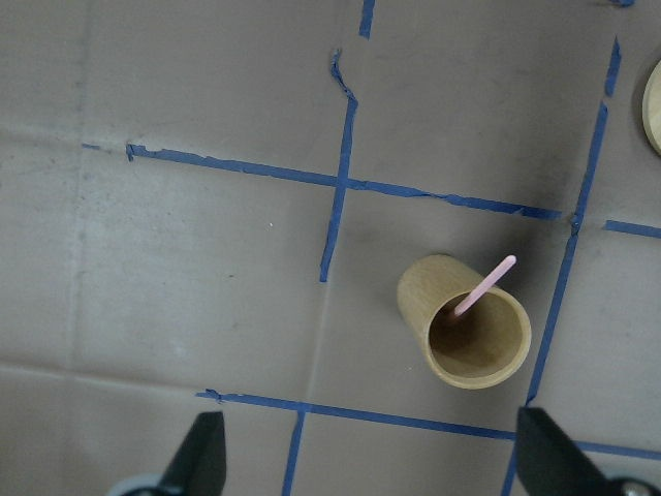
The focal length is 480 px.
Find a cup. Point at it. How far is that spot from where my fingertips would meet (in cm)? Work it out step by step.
Where the fingertips would meet: at (369, 424), depth ≈ 16.0 cm
Cup: at (473, 351), depth ≈ 41.7 cm
Ahead = object depth − fingertip depth = 41.7 − 16.0 = 25.7 cm
Right of the fingertips ≈ 10.9 cm
Down from the fingertips ≈ 3.3 cm
Total distance = √(ahead² + right² + down²) = √(25.7² + 10.9² + 3.3²) = 28.1 cm
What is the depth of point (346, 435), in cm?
51.2
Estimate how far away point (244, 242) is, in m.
0.473
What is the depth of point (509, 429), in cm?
51.4
